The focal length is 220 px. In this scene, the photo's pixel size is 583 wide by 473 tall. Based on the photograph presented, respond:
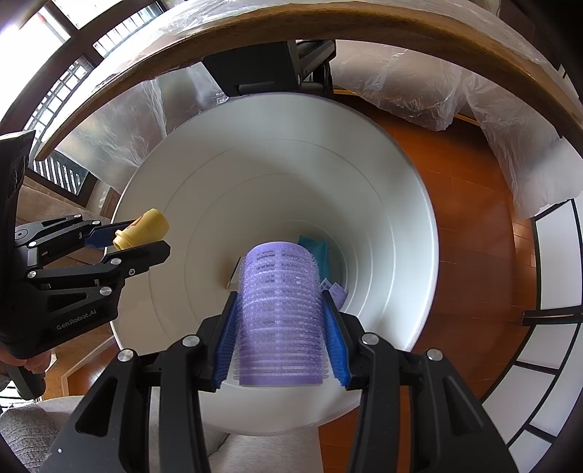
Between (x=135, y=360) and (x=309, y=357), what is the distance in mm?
67

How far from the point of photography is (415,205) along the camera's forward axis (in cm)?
12.3

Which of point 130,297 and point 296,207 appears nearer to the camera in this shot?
point 130,297

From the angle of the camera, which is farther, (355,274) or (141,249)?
(355,274)

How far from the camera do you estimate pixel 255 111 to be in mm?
194

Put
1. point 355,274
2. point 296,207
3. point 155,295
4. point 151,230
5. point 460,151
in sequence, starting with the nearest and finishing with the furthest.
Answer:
point 151,230
point 155,295
point 355,274
point 296,207
point 460,151

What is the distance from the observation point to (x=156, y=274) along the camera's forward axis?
0.21m

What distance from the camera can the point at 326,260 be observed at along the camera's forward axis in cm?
32.8

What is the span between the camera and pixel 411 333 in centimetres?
10.5

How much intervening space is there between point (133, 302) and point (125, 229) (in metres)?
0.07

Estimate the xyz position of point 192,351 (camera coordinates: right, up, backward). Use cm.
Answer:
(-3.1, -3.7, -6.8)

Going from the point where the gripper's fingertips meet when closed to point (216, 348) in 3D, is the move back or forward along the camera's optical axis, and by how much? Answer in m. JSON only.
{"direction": "back", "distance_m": 0.056}

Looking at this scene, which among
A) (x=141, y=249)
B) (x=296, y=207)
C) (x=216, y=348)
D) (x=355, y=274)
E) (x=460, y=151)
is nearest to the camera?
(x=216, y=348)

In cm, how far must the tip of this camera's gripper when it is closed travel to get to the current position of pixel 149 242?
10.8

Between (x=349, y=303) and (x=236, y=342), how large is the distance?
20.0 centimetres

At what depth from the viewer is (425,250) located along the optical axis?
0.377 ft

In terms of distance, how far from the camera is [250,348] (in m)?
0.09

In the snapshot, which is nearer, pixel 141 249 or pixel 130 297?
pixel 141 249

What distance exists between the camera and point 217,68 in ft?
0.47

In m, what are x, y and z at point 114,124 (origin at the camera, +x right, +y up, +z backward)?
(-0.390, 0.284, -0.356)

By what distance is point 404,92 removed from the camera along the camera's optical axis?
45.1cm

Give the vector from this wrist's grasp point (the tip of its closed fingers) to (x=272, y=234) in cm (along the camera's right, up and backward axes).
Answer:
(-1.5, 5.5, -22.2)

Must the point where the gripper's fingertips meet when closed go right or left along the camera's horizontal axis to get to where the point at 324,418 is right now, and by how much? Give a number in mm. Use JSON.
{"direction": "right", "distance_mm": 25}

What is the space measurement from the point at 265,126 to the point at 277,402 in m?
0.25

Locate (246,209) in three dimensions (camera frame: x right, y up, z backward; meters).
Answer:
(-0.050, 0.052, -0.315)

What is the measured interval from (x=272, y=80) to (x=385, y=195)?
5.55 inches

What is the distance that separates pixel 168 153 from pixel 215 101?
1.563 feet
